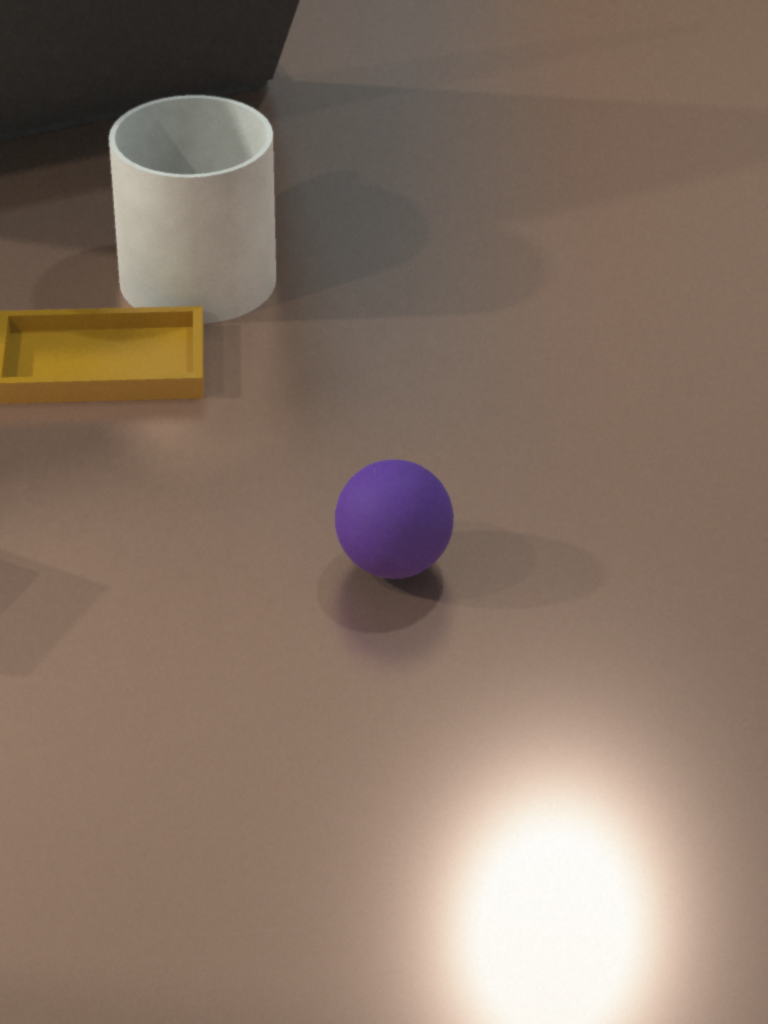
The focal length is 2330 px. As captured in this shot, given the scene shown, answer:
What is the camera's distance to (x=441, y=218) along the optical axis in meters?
1.374

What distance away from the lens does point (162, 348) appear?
1.262 m

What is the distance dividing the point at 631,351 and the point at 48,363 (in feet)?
1.036

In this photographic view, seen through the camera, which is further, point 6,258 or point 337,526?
point 6,258

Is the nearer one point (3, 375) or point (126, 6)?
point (3, 375)

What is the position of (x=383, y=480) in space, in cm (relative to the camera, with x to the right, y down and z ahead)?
(0.0, -1.5, 108.8)

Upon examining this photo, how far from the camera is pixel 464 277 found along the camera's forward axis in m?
1.325

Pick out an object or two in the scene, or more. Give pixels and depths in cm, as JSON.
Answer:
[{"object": "mug", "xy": [194, 215], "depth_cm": 124.2}]

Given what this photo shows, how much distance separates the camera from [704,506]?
1.165 meters

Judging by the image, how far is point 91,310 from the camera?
1.271 m

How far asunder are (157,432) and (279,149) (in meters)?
0.295

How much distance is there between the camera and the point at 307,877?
3.183 feet

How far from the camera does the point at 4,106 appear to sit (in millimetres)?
1402

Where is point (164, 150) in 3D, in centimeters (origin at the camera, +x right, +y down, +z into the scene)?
(-12.3, -20.3, 130.9)

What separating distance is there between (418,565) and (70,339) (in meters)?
0.281

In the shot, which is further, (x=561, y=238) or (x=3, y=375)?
(x=561, y=238)

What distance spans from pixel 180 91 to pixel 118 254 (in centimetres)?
20.7

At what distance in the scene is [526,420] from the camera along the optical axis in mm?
1220
